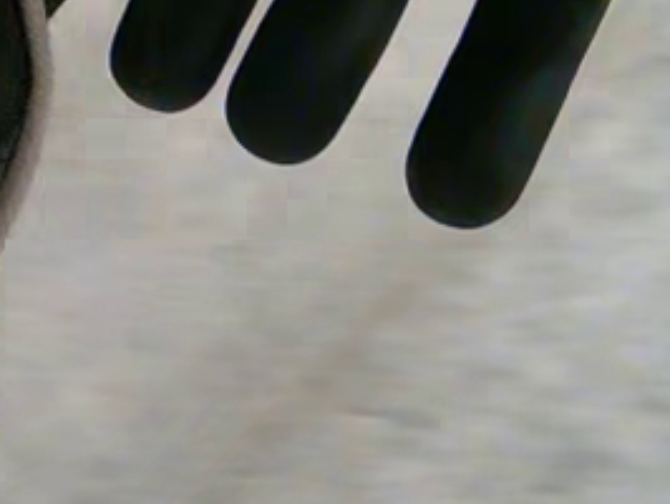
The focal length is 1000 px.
Depth of pixel 23,275 from the viewer? No need to be exact. Reply in plain English.
Answer: By my estimate, pixel 23,275 is 0.64 m from the camera.
Depth estimate for pixel 479,386, please. No need to be exact. Reply in plain English.
Answer: The distance from the camera to pixel 479,386 is 0.57 m.
Could you estimate how far pixel 437,326 is from the camera? No need to be exact. Reply in plain English.
Answer: The photo places pixel 437,326 at a depth of 0.59 m.
